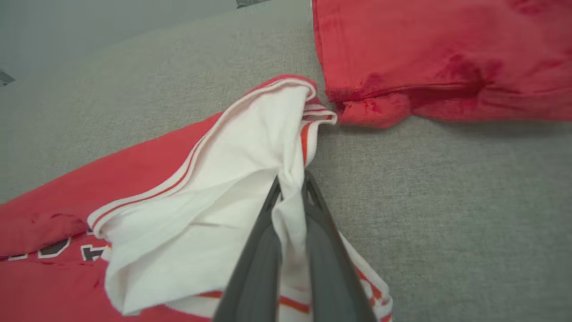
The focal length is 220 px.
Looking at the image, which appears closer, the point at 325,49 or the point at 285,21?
the point at 325,49

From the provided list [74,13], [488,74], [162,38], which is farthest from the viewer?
[74,13]

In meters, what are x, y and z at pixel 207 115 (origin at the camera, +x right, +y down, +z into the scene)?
(-0.065, -0.038, 0.185)

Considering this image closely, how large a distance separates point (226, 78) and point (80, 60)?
296 mm

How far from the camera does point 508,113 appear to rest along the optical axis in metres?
0.105

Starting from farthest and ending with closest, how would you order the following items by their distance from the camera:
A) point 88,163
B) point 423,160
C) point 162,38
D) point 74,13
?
point 74,13
point 162,38
point 88,163
point 423,160

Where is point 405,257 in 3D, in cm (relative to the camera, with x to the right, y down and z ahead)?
(6.3, 5.0, 11.2)

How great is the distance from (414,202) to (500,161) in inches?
2.24

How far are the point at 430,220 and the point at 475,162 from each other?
4.5 centimetres

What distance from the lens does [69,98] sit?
0.883 ft

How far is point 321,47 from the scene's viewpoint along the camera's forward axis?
156 millimetres

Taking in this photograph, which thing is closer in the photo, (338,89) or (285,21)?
(338,89)

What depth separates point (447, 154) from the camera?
0.128m

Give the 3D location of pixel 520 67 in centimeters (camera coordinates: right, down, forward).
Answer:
(10.9, -4.3, 9.5)

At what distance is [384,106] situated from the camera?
13.1 centimetres

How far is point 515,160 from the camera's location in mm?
120

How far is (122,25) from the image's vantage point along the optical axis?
0.542 metres

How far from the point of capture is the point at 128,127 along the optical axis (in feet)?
0.685

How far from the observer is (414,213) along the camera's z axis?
0.391 feet

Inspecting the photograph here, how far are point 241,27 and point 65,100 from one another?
248mm

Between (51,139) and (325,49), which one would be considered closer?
(325,49)

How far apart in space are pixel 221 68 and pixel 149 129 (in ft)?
0.286

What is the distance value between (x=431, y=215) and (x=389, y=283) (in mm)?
42
